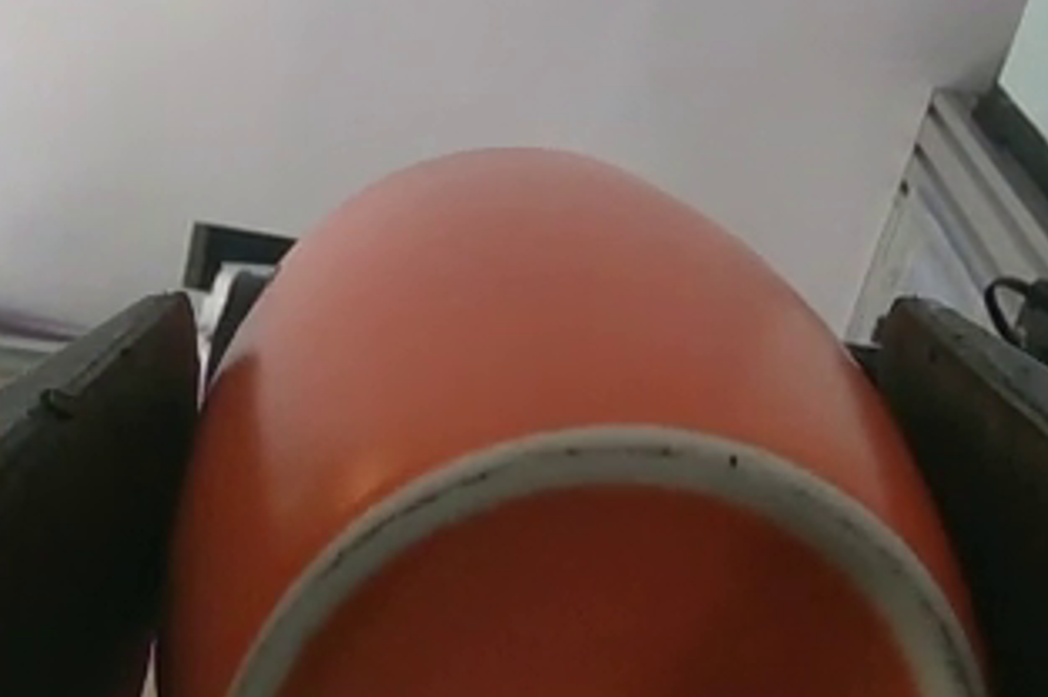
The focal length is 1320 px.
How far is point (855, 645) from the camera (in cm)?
9.6
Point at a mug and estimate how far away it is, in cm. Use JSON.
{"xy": [580, 454], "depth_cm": 9.0}
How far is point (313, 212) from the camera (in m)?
0.906
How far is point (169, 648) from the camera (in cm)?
10.1
